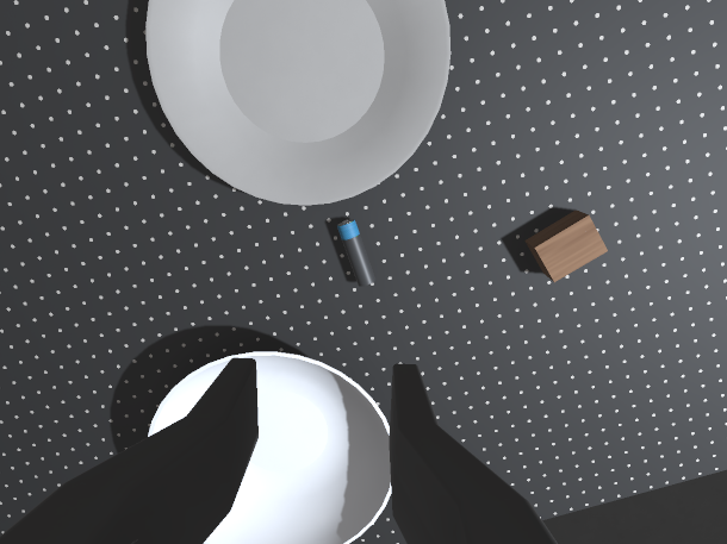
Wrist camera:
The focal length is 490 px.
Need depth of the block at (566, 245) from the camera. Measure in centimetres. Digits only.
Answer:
35.8
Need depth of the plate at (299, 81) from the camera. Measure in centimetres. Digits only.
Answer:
34.3
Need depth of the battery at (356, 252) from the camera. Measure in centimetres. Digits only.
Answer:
36.8
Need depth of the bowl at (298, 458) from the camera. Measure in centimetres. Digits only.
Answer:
43.2
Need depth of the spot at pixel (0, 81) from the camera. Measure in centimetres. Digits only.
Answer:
34.6
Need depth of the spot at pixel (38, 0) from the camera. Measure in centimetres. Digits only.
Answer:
33.2
